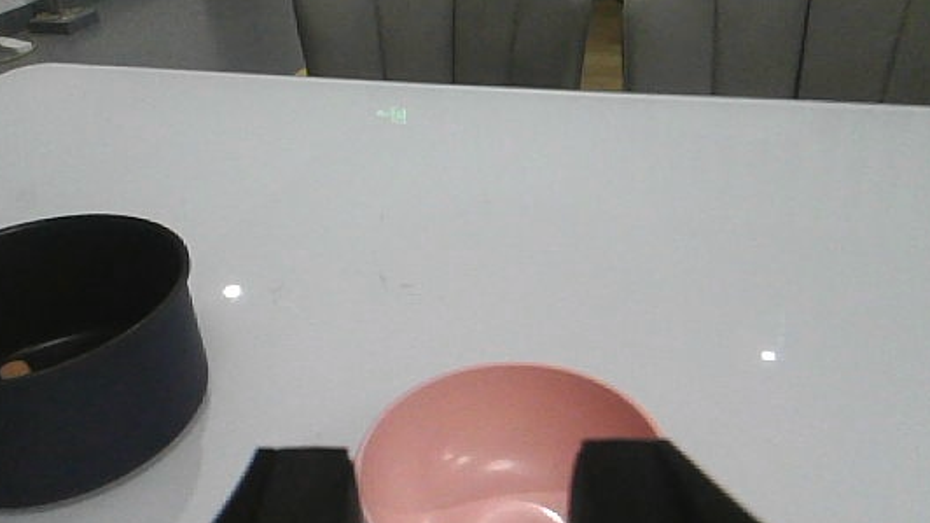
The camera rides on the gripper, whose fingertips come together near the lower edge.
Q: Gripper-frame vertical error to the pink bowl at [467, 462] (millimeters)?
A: down by 162 millimeters
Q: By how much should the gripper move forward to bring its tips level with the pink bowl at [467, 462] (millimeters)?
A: about 261 millimeters
